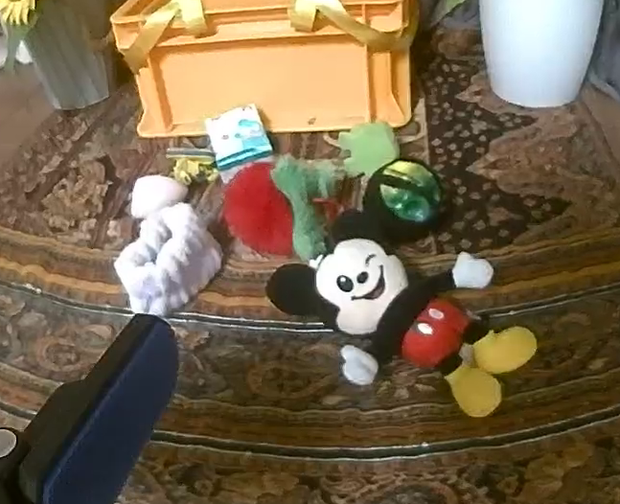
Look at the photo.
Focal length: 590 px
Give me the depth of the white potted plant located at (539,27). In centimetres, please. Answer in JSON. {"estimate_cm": 51.7}
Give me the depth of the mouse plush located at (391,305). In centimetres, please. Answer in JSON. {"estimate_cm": 36.4}
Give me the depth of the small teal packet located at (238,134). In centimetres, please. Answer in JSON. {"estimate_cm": 54.3}
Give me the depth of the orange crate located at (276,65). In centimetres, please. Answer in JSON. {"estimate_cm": 54.6}
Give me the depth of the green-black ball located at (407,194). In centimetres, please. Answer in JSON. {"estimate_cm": 42.6}
